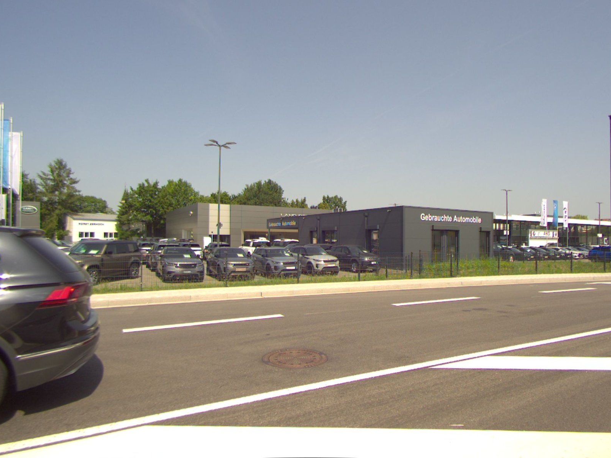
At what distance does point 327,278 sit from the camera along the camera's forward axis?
13.9 metres

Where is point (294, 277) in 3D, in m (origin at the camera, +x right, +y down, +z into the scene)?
(-0.36, 1.67, 13.44)

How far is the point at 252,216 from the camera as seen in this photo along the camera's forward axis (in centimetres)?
5345

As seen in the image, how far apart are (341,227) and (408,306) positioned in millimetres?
22360

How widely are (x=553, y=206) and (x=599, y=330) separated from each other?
187 feet

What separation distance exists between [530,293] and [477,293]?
5.18ft

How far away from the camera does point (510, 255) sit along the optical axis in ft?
109

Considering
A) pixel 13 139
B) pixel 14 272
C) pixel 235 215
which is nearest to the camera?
pixel 14 272

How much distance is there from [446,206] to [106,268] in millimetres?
26456

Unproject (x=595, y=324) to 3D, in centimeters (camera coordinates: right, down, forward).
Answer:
(497, 158, 633)

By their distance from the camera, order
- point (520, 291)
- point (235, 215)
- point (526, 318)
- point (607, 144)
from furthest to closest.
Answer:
point (235, 215)
point (607, 144)
point (520, 291)
point (526, 318)

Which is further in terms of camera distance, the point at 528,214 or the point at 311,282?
the point at 528,214

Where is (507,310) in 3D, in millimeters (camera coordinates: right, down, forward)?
(4310, 1666, 7903)

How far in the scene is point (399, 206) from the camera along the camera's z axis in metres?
24.9

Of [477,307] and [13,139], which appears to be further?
[13,139]

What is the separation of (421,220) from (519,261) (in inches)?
413

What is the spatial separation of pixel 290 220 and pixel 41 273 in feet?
116

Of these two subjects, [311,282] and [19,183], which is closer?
[311,282]

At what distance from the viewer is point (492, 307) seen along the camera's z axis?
829 centimetres

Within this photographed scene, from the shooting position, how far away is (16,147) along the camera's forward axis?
23193 millimetres

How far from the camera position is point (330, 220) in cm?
3195

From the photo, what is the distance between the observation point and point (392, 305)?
859 cm

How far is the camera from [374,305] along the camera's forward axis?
28.2 feet
